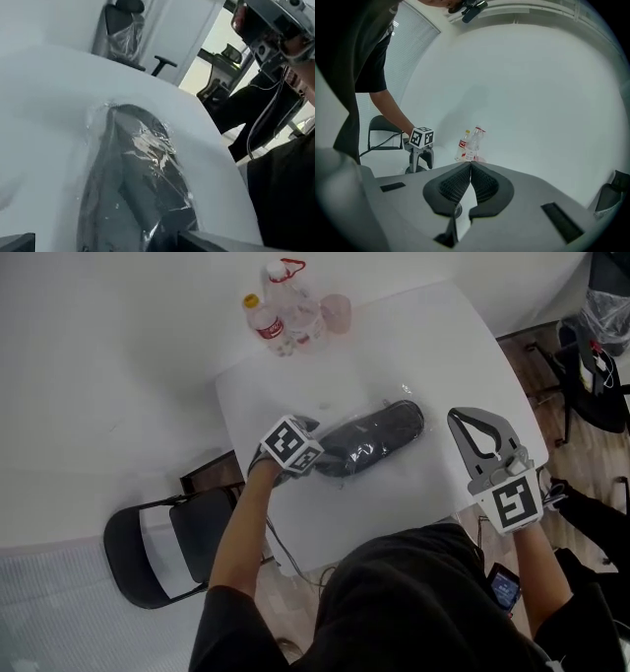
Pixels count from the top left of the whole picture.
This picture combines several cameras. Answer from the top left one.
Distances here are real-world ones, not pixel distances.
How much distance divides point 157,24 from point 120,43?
0.690 metres

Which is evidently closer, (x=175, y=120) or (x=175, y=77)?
(x=175, y=120)

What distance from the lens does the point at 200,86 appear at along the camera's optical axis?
2596 mm

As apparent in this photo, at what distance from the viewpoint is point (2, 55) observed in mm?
248

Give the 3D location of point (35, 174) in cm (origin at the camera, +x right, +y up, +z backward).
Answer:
(-11.0, -4.1, -10.8)

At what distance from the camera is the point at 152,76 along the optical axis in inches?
21.73

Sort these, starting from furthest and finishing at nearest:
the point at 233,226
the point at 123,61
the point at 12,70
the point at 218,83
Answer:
the point at 218,83, the point at 123,61, the point at 12,70, the point at 233,226

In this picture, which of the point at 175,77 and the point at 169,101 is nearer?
the point at 169,101

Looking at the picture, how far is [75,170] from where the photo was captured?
13.5 cm

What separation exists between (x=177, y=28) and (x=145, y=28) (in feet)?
1.233

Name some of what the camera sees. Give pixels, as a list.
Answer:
- bagged shoe [134, 215]

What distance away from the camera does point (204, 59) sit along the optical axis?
2.427 meters

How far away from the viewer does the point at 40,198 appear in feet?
0.309

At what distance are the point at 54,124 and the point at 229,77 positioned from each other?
2637 mm

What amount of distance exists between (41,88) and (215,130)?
1.365 feet

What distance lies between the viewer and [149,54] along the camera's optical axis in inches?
73.15

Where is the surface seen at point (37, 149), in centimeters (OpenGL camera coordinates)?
(-12.4, -2.0, -13.0)

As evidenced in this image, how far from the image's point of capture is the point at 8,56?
266 mm
